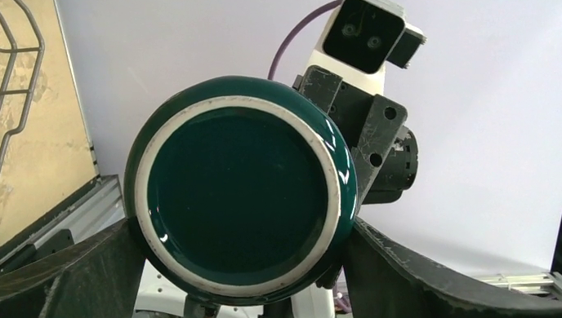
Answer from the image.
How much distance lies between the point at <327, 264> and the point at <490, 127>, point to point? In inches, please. ~27.4 inches
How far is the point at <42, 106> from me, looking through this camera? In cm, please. ~52.2 centimeters
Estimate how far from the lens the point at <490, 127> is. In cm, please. ~69.3 centimeters
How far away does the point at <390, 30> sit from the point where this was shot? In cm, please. ~22.4 centimeters
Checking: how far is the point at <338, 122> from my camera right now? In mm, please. ~218 millimeters
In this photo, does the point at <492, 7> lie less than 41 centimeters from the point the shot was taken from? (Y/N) N
